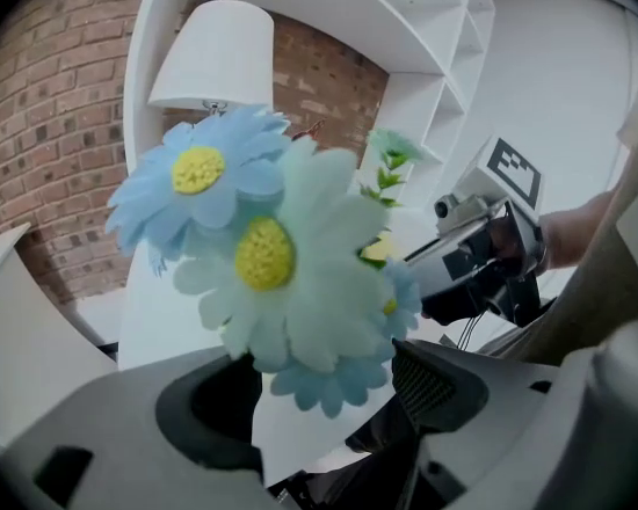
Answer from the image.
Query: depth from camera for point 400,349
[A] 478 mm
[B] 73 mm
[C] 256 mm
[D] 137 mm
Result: [B] 73 mm
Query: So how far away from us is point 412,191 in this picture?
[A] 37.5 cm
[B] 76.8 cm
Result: [B] 76.8 cm
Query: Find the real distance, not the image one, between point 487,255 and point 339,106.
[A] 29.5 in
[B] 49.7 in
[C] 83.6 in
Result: [A] 29.5 in
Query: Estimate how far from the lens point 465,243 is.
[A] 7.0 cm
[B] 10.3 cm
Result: [B] 10.3 cm
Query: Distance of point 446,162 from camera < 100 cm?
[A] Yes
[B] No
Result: [A] Yes
